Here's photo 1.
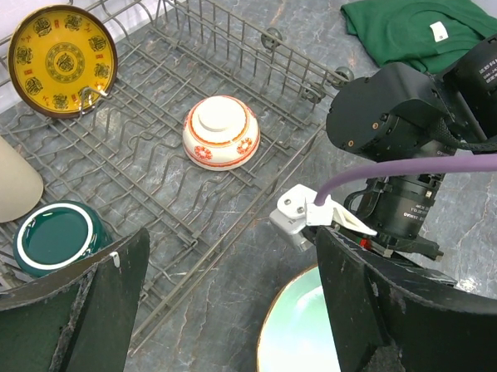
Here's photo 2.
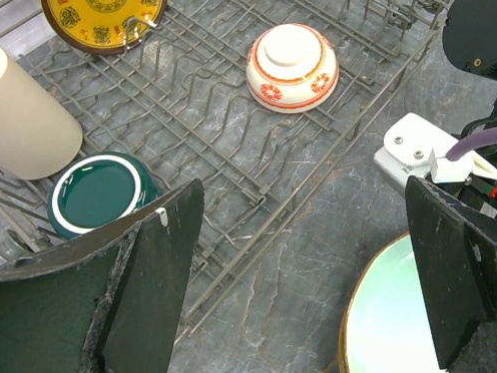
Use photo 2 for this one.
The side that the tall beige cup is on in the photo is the left.
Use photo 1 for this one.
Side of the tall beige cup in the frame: left.
